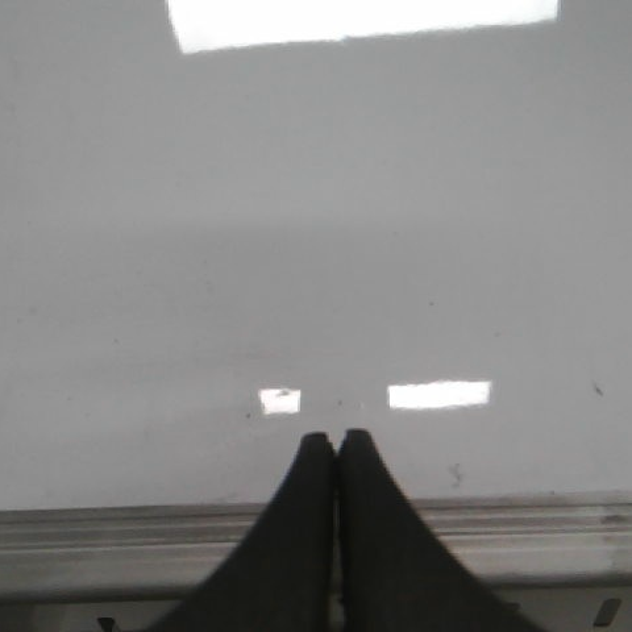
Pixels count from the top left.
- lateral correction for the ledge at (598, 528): right
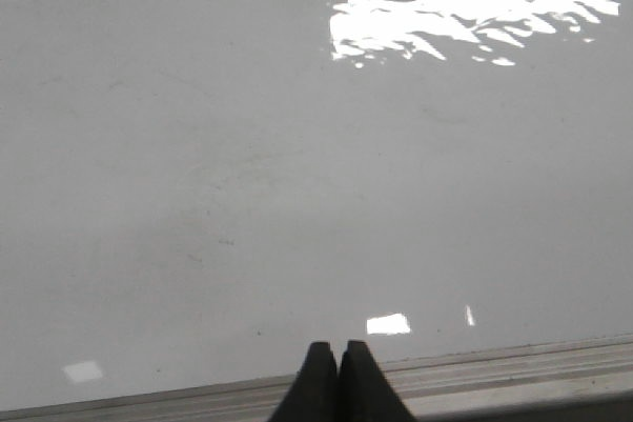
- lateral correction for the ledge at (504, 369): right
